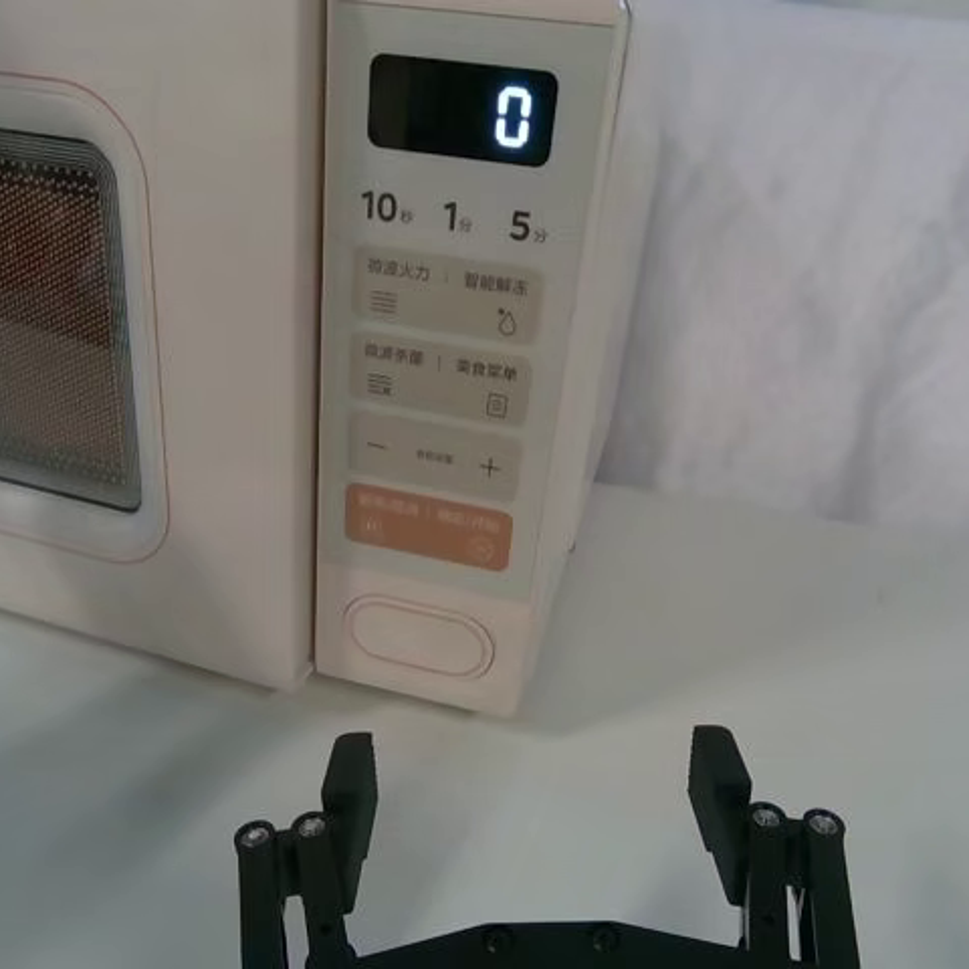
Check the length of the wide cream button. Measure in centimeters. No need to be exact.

6

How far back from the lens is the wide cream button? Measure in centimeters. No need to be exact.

29

